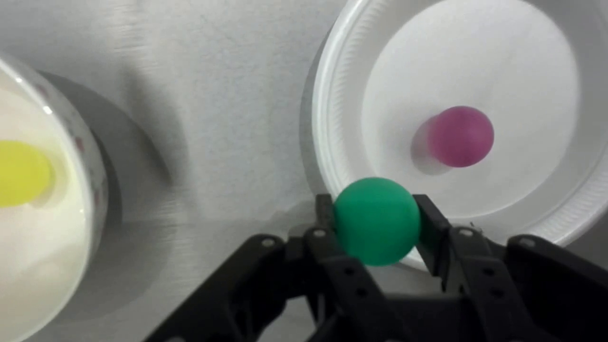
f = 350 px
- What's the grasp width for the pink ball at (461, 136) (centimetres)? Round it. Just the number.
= 4
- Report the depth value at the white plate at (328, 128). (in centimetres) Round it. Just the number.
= 22
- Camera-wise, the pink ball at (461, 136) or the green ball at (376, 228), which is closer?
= green ball
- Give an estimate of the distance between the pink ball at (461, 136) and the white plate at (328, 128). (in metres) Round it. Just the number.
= 0.08
